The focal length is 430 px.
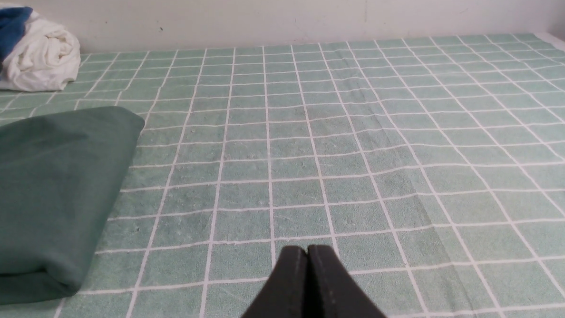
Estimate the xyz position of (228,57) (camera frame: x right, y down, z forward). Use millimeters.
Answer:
(-88, -167, 720)

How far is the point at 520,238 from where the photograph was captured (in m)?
0.339

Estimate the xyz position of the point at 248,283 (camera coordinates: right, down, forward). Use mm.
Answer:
(-24, 90, 310)

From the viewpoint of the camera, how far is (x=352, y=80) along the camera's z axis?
0.624 m

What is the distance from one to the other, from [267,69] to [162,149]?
257 mm

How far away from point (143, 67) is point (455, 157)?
489 mm

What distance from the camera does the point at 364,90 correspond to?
1.945 ft

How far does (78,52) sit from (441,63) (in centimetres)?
58.7

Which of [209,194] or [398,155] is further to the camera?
[398,155]

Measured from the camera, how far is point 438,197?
0.386m

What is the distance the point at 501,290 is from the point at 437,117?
10.47 inches

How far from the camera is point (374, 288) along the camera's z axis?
302 millimetres

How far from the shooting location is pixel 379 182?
16.12 inches

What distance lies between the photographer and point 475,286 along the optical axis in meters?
0.299

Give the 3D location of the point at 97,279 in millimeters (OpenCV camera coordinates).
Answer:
(-136, 88, 321)

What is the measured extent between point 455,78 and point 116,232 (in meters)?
0.499

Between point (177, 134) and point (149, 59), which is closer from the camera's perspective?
point (177, 134)

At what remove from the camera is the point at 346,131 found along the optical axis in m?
0.495

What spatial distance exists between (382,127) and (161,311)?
32.0 centimetres

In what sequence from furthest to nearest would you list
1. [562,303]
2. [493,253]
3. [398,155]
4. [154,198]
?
[398,155] > [154,198] > [493,253] > [562,303]

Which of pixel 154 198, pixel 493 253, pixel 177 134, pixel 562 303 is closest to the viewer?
pixel 562 303

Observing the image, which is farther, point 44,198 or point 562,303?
point 44,198

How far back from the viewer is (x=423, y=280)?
306mm
